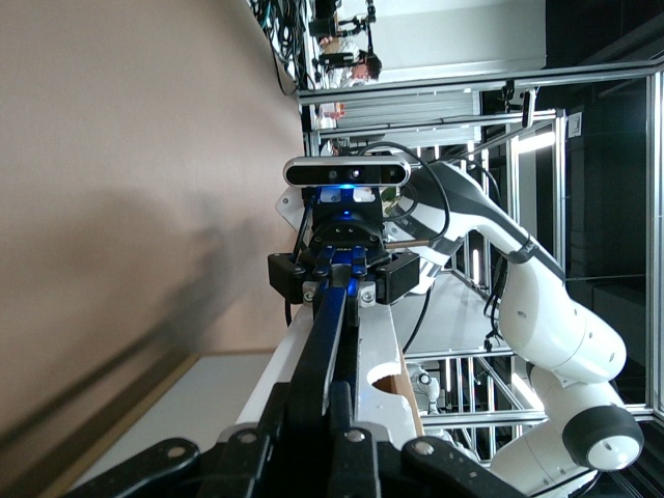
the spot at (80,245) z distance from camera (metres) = 0.262
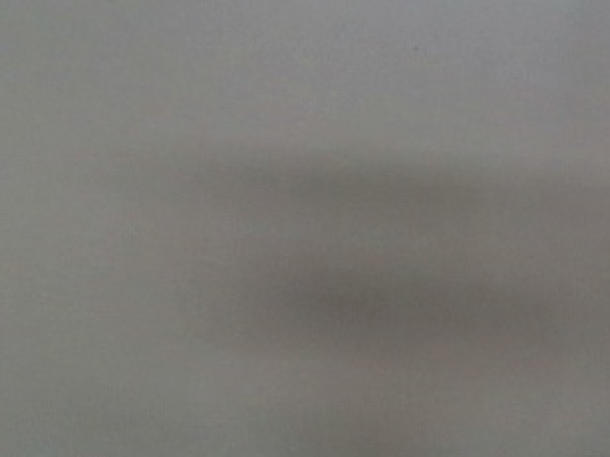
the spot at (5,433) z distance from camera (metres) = 0.722
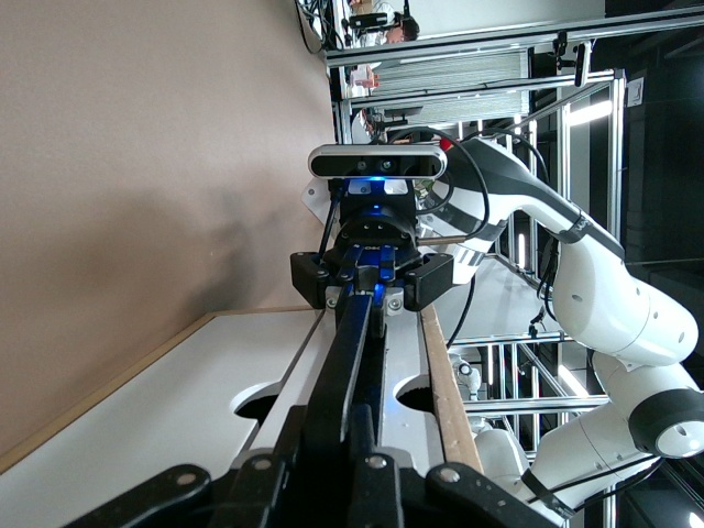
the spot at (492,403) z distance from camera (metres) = 1.501
